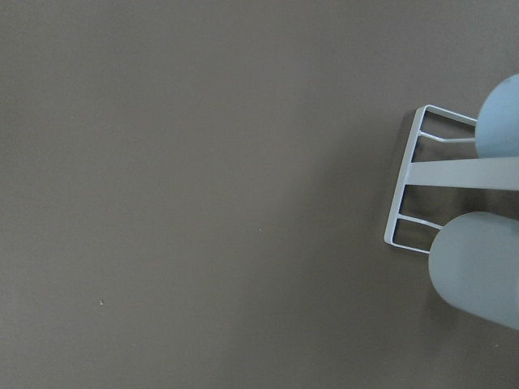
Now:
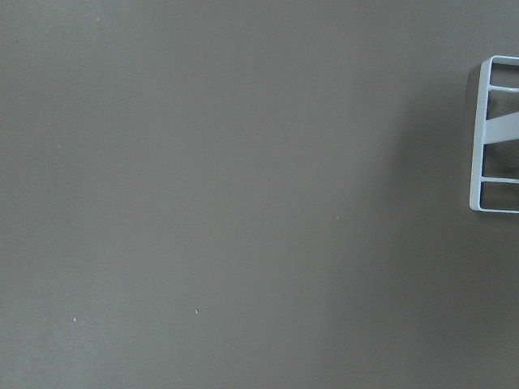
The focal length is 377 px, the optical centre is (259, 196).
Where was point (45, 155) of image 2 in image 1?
out of view
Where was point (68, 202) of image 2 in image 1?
out of view
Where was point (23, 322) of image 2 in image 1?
out of view
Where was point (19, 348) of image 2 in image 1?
out of view
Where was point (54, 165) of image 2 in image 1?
out of view
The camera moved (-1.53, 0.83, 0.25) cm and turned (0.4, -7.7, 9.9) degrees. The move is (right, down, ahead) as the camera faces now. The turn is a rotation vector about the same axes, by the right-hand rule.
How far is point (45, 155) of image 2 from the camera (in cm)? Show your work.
In image 1: out of view, so can't triangulate
Depth ~ 27.7 cm
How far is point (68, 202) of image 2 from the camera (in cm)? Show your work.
In image 1: out of view, so can't triangulate
Depth ~ 27.8 cm
